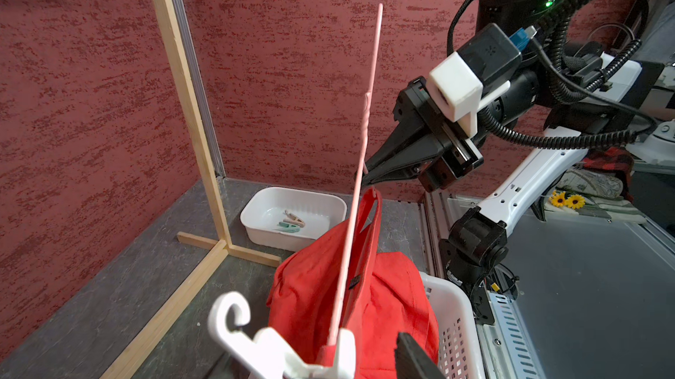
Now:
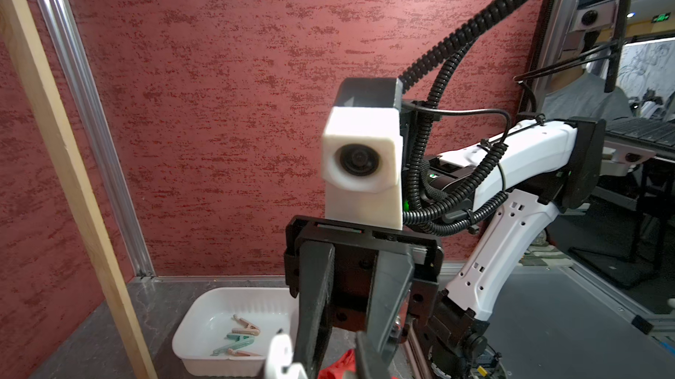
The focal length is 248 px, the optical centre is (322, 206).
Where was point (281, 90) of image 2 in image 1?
[343, 0]
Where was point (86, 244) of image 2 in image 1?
[187, 121]
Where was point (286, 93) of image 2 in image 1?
[348, 4]
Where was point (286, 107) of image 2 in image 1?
[346, 20]
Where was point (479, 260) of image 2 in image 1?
[516, 182]
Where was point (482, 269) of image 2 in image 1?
[517, 189]
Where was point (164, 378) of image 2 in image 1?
[234, 241]
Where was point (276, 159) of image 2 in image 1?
[332, 77]
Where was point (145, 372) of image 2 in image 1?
[222, 229]
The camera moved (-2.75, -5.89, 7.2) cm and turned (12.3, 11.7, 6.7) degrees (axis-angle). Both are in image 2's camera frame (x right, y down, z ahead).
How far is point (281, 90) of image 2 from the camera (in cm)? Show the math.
Same point in image 1: (343, 0)
Lens distortion: small, but non-square pixels can throw off triangulation
Depth: about 57.7 cm
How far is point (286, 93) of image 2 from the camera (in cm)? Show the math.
Same point in image 1: (348, 4)
Lens distortion: small, but non-square pixels can throw off triangulation
Depth: about 58.0 cm
